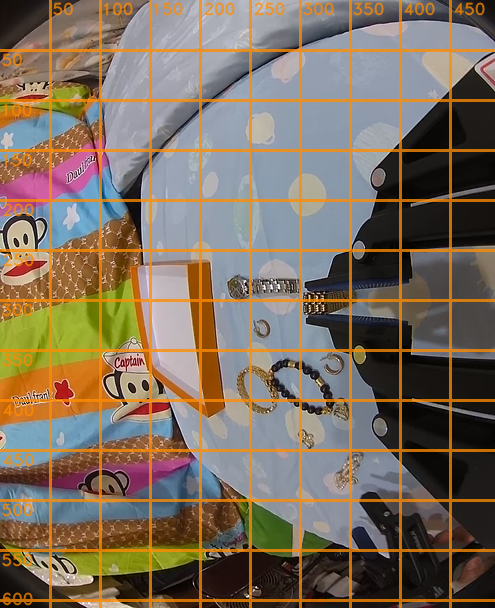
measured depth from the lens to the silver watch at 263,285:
8.5 inches.
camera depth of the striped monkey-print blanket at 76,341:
17.1 inches.
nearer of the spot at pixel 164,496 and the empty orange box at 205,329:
The empty orange box at 205,329.
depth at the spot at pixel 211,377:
11.5 inches.
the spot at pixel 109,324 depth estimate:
18.6 inches.
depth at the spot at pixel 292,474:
10.0 inches.
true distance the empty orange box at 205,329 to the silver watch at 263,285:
4.0 inches.
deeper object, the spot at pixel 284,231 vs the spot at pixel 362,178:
The spot at pixel 284,231.
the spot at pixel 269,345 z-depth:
9.1 inches.
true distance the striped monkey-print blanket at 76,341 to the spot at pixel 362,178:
23.9 inches.
